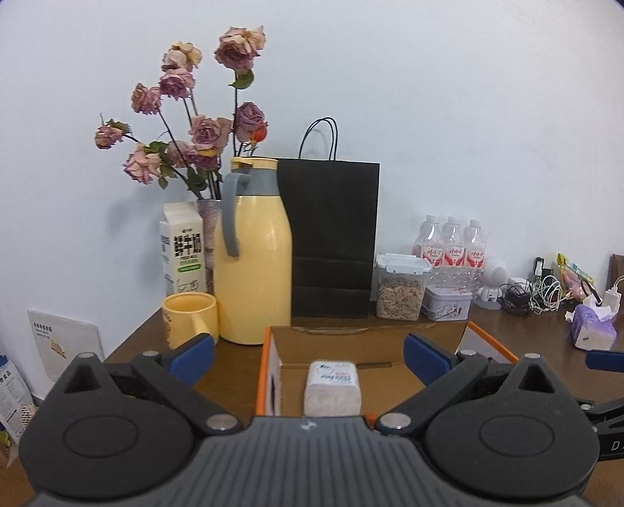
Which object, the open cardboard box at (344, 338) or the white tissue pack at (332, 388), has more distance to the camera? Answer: the open cardboard box
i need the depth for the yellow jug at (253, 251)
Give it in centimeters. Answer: 46.1 centimeters
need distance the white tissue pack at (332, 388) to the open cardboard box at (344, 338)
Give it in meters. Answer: 0.113 meters
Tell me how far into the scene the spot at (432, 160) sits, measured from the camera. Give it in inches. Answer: 26.8 inches
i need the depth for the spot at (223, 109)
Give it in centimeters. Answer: 65.5 centimeters
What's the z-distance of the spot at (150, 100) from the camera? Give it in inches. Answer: 18.0 inches
